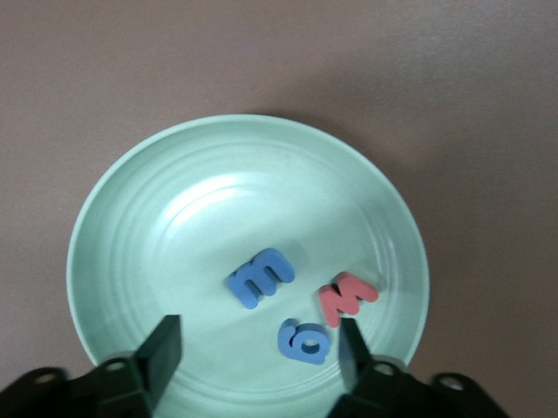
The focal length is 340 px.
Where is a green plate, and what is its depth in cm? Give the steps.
Location: (218, 189)
Edges: (67, 266), (426, 266)
Span in the image = 426 - 67 = 359 px
Real span ≈ 19.4 cm
Distance = focal length × real span / span in the image = 340 × 19.4 / 359 = 18.4 cm
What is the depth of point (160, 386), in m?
0.131
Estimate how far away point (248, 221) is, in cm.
20.0
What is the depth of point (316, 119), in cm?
19.1
